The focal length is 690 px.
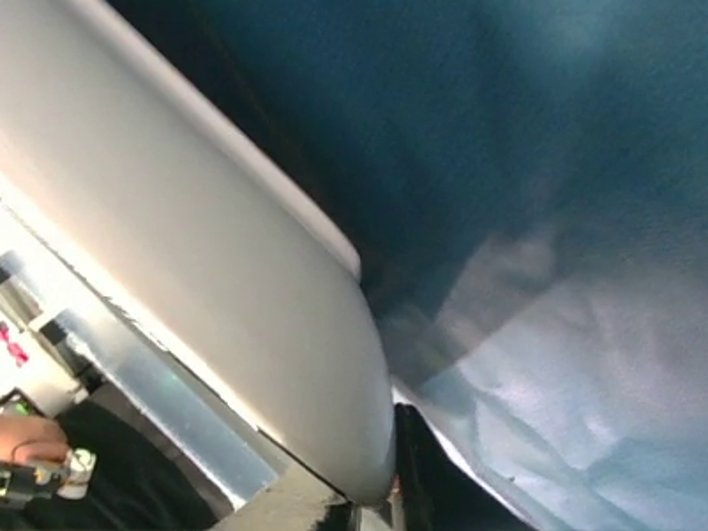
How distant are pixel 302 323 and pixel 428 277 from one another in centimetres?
7.5

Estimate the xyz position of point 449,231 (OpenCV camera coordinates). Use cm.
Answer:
(2.0, -0.7, 14.8)

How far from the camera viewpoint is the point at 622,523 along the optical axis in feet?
0.585

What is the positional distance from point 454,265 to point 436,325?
29 millimetres

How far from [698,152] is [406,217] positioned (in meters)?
0.071

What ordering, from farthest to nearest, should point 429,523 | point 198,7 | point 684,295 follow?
point 198,7, point 684,295, point 429,523

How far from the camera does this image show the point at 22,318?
93.2cm

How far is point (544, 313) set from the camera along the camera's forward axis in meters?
0.142

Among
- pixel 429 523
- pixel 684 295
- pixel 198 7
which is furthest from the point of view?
pixel 198 7

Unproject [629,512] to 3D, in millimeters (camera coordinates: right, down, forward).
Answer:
(72, 64, 172)

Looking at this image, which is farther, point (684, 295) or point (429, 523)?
point (684, 295)

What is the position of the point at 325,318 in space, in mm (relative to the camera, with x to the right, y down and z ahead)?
(-4, 8, 98)

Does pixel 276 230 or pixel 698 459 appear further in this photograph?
pixel 698 459

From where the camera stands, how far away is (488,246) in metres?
0.141

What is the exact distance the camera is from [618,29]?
91 millimetres

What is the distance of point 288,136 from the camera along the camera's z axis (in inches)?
6.65

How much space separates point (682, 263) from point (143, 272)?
0.081 metres

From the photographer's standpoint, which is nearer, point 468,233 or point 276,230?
point 276,230

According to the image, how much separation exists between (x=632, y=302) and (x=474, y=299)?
4.3 centimetres

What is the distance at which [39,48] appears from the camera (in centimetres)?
8.8

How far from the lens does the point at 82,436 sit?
1.007 meters

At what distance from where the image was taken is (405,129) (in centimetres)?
13.6

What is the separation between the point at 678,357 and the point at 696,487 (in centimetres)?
4.2
